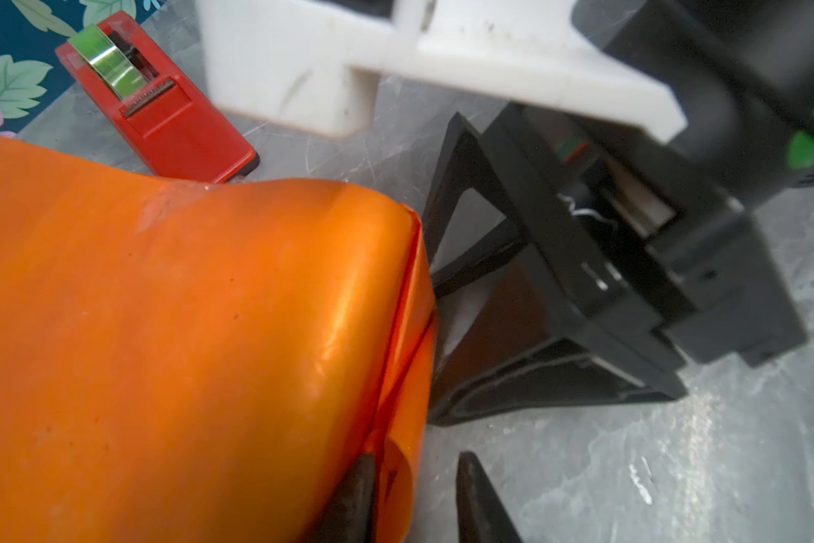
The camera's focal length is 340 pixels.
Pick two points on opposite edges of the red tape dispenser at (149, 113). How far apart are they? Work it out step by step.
Physical span ≈ 4.8 cm
Edges: (123, 137), (188, 78)
Apparent span = sqrt((188 - 123)^2 + (137 - 78)^2) = 88 px
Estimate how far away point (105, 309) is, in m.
0.115
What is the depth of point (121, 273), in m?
0.120
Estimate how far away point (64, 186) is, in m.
0.144
